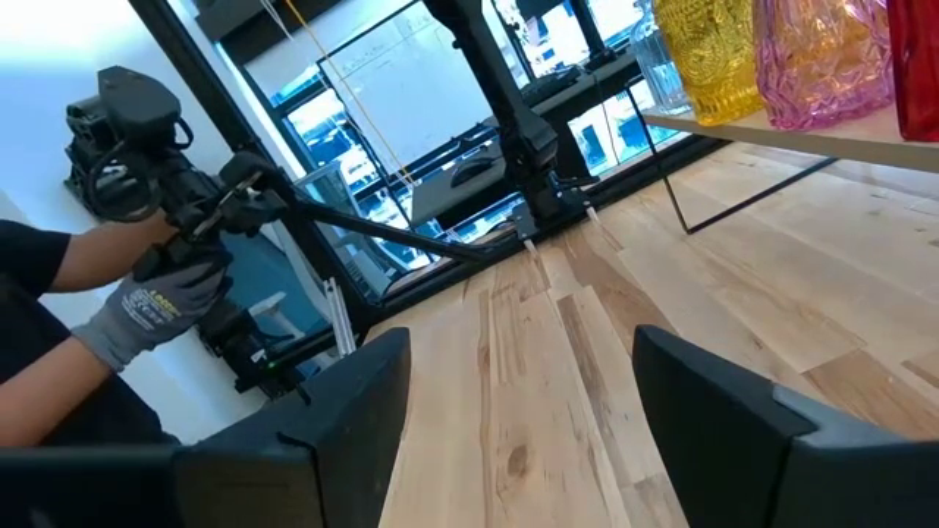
[request] what side of the amber-yellow vase at pixel (706,27) is the gripper on, horizontally speaking, in this image?
[reply] left
[request] Measured from the camera's view, what's the offset of the pink vase at pixel (823,37) from the amber-yellow vase at pixel (706,27) in left/right, up/down and forward/back? Use centimetres. Roughly is fine.
[reply] 1 cm to the right; 5 cm down; 9 cm back
